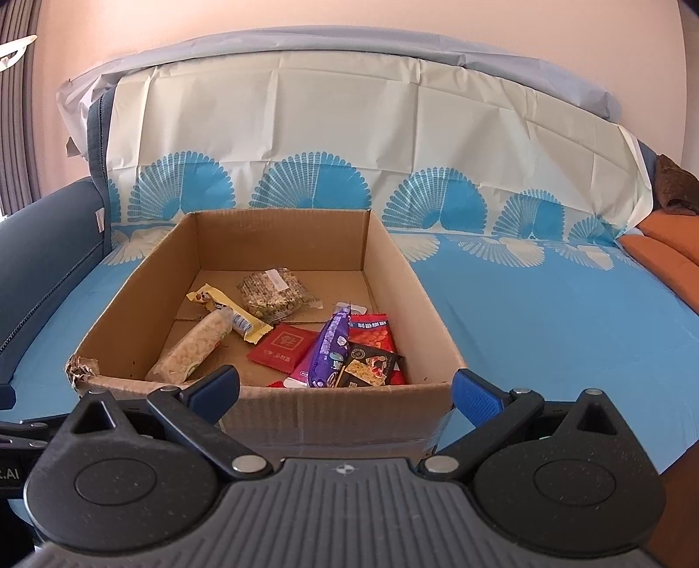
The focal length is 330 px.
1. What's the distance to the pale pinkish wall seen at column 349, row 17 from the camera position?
Looks like 0.643 meters.
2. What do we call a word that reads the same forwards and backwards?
A palindrome
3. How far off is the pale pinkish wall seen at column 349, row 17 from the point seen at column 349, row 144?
Just about 0.417 meters.
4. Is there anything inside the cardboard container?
Yes, it holds several packaged items.
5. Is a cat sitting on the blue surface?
No, no cat there.
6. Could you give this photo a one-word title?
Snacks
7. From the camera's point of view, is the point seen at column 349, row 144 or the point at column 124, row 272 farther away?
The point seen at column 349, row 144 sits farther back.
